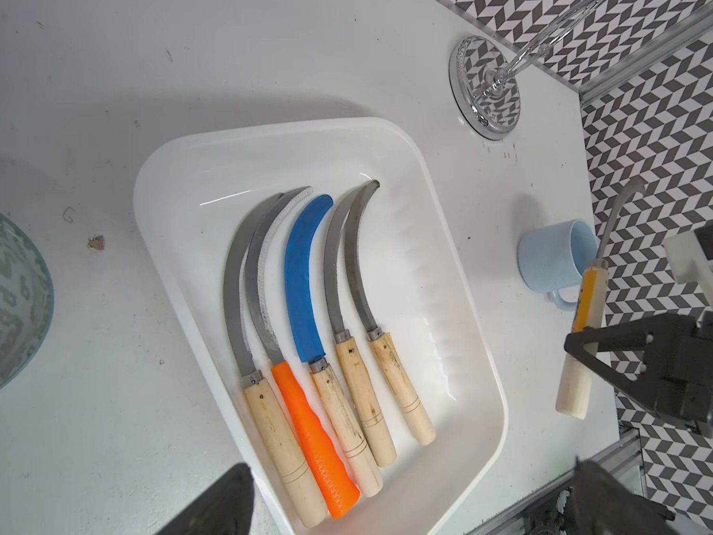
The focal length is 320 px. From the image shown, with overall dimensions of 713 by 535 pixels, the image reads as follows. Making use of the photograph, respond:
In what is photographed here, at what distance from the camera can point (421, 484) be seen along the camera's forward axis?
31.8 centimetres

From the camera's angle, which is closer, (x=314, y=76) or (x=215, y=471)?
(x=215, y=471)

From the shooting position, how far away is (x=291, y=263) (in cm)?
32.8

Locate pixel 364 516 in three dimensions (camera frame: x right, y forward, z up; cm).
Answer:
(0.8, 30.2, -22.5)

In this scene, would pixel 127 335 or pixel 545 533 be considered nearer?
pixel 127 335

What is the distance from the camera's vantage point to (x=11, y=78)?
26.1 centimetres

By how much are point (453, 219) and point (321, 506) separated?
0.35 m

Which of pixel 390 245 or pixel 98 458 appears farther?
pixel 390 245

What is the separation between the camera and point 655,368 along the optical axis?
198 mm

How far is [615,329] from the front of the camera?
0.24m

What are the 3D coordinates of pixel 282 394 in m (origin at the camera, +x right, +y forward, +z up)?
(-0.066, 0.301, -0.111)

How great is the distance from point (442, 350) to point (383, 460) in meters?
0.14

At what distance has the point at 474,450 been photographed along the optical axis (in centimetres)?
33.1

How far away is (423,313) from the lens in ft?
1.31

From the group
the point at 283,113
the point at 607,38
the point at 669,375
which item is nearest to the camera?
the point at 669,375

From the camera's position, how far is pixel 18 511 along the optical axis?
22.5 cm

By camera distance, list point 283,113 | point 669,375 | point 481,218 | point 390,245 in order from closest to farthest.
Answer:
1. point 669,375
2. point 283,113
3. point 390,245
4. point 481,218

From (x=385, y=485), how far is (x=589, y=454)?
0.44 metres

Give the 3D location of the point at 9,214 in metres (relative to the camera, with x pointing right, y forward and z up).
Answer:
(-0.227, 0.246, 0.032)

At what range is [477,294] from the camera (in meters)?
0.45

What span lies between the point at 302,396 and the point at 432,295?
0.18 metres

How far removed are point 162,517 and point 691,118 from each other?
0.93 metres

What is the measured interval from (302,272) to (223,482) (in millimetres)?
248
